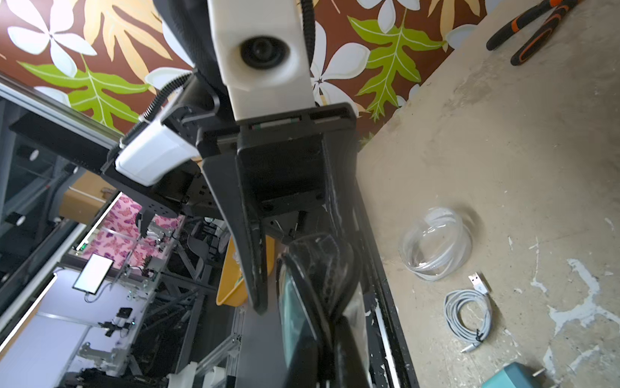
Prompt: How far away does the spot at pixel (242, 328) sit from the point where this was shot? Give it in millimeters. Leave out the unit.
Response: 813

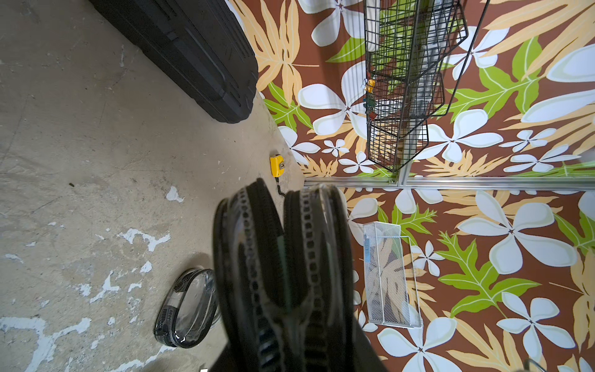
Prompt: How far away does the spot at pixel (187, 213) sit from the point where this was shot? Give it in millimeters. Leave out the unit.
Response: 340

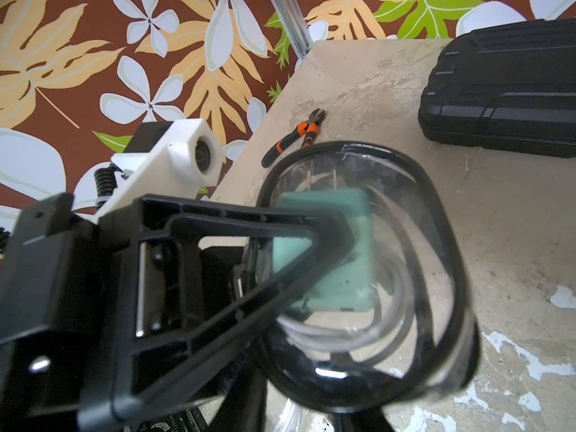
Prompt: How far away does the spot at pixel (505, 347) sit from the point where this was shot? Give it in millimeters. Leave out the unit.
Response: 236

